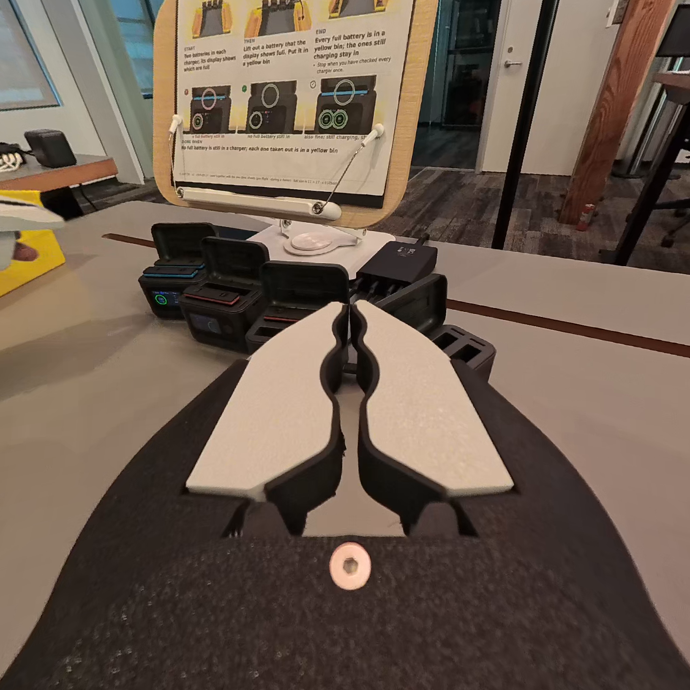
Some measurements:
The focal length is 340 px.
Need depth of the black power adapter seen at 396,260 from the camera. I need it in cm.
That's 41.1 centimeters.

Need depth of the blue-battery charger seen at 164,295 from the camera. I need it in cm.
That's 36.2 centimeters.

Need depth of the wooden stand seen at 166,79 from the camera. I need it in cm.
That's 39.9 centimeters.

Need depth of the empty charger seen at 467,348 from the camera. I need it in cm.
That's 24.8 centimeters.

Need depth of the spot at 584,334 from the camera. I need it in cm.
That's 32.4 centimeters.

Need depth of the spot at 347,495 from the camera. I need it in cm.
That's 21.9 centimeters.

